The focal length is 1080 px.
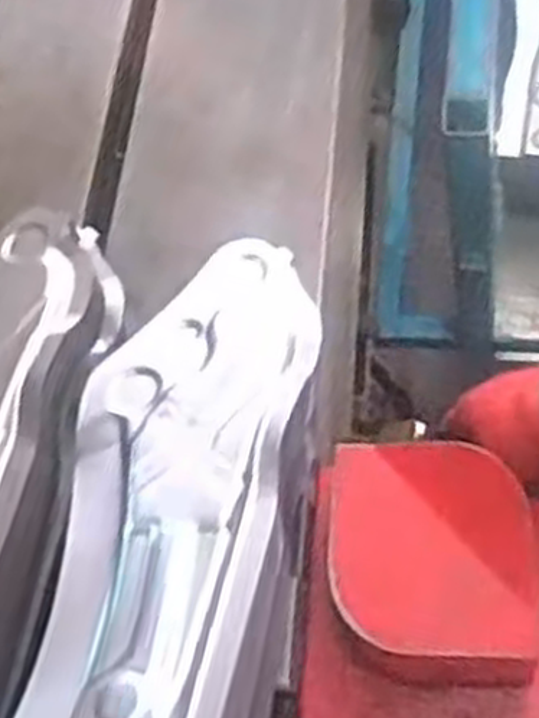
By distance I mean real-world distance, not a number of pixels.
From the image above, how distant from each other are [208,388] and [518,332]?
64.2 centimetres

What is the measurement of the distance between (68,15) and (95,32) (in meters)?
0.030

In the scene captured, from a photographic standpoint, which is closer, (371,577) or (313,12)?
(371,577)

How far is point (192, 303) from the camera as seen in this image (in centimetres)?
68.5

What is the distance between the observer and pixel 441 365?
1.240 metres

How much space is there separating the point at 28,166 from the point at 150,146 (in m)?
0.094

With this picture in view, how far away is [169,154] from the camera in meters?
0.862

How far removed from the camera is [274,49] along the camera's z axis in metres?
0.909

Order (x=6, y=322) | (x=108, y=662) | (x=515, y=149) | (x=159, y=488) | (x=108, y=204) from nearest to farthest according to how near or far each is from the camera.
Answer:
(x=108, y=662) < (x=159, y=488) < (x=6, y=322) < (x=108, y=204) < (x=515, y=149)

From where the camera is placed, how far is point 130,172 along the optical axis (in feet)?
2.827

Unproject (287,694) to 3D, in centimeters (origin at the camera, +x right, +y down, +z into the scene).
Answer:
(1.4, 19.6, 69.0)

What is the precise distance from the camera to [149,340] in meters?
0.676

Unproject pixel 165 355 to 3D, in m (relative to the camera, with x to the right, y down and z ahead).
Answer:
(-0.061, -0.004, 0.664)

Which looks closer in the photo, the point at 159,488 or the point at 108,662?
the point at 108,662

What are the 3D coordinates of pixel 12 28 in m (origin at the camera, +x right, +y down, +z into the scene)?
(-0.218, -0.280, 0.913)

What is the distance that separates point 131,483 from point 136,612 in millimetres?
76

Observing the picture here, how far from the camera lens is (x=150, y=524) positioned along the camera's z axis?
596mm

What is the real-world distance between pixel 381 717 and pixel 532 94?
2.378 feet

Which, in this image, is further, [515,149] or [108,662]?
[515,149]

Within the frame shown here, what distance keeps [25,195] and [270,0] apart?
273 millimetres

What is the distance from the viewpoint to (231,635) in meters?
0.565

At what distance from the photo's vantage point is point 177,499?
0.601m

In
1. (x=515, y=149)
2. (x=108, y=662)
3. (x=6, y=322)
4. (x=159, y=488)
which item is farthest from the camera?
(x=515, y=149)
